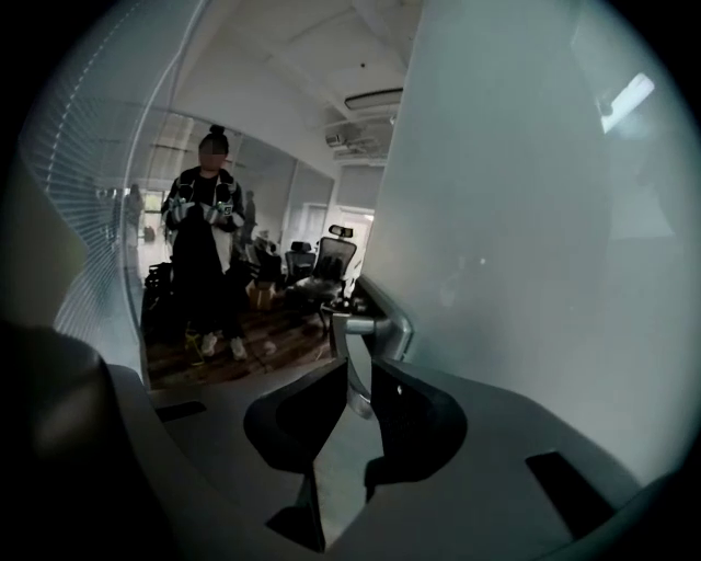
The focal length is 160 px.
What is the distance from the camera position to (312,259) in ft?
8.257

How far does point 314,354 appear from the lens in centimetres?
145.0

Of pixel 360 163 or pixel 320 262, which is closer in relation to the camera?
pixel 320 262

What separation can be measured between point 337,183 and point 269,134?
203.7 cm

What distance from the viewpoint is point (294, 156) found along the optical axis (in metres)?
2.684

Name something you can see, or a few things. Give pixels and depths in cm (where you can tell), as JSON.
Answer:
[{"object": "frosted glass door", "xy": [526, 220]}, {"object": "person", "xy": [207, 252], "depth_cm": 82.6}]

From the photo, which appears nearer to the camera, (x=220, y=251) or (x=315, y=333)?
(x=220, y=251)

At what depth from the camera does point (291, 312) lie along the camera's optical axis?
195.7 cm

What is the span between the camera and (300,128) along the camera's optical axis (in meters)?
2.480

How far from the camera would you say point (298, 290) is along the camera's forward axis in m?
1.955

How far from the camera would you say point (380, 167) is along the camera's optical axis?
3374 mm

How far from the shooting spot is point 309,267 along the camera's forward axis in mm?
2375

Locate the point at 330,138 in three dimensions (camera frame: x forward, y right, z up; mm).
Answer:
(3033, -521, 3121)

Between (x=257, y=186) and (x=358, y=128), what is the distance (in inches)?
92.54

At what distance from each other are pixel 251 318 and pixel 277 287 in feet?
1.869

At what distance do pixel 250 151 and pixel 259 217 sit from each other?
114.1 centimetres

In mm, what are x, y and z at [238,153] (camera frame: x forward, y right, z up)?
(1914, -1806, 1950)

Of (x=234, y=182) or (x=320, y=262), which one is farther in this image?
(x=320, y=262)
